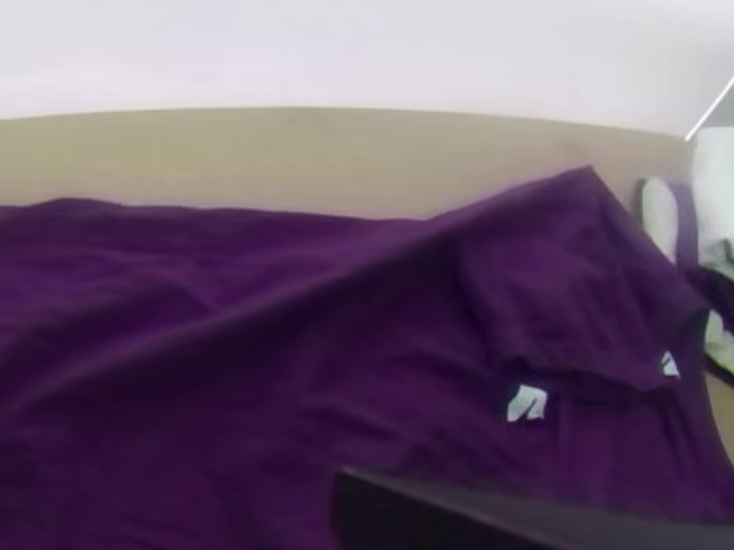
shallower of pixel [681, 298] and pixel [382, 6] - Pixel [681, 298].
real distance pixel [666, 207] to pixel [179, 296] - 48.4 cm.
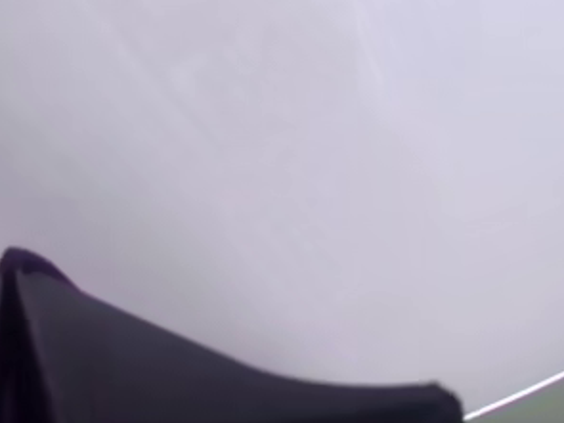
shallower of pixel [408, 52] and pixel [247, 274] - Pixel [408, 52].
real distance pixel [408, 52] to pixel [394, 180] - 14.9 cm.
